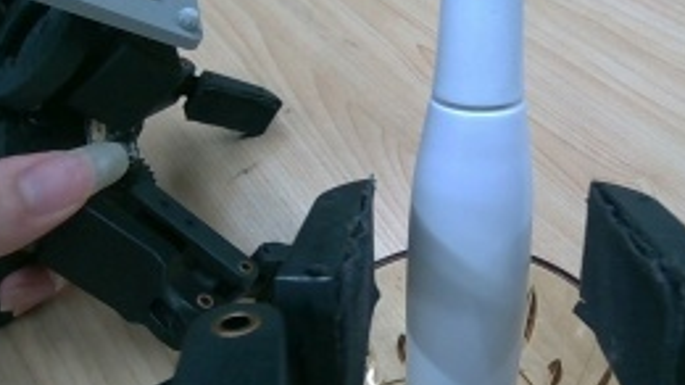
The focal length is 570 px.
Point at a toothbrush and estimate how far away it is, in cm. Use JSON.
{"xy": [472, 180], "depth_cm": 8.7}
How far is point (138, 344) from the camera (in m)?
0.225
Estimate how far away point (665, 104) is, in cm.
28.3
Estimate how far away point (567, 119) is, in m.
0.281
